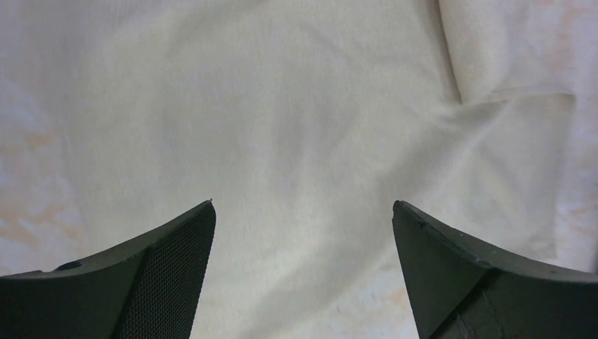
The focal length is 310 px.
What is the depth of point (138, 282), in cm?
8.0
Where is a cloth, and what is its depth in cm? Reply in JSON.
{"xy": [306, 109], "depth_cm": 27.5}
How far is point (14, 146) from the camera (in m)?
0.223
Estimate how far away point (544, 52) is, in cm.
33.3
